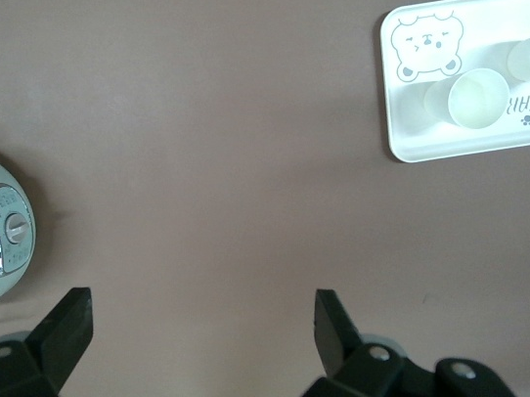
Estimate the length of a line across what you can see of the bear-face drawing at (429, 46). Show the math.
Physical size ≈ 8.8 cm
Opposite edges: (397, 51), (458, 42)
Size in the image = √((458 - 397)² + (51 - 42)²) = 62 px
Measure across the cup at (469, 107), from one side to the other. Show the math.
Physical size ≈ 7.2 cm
Opposite edges: (459, 74), (476, 128)
Size in the image = √((476 - 459)² + (128 - 74)²) = 57 px
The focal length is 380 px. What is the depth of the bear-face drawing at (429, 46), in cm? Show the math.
Distance from the camera = focal length × physical size / size in the image = 380 × 8.8 / 62 = 53.9 cm
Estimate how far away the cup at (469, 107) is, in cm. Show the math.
Distance from the camera = focal length × physical size / size in the image = 380 × 7.2 / 57 = 48.0 cm
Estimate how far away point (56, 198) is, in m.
0.580
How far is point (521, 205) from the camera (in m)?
0.578
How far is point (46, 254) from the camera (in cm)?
59.5
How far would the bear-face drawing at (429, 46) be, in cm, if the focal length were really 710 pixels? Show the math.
Distance from the camera = focal length × physical size / size in the image = 710 × 8.8 / 62 = 100.8 cm
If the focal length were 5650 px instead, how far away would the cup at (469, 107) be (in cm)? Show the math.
Distance from the camera = focal length × physical size / size in the image = 5650 × 7.2 / 57 = 713.7 cm
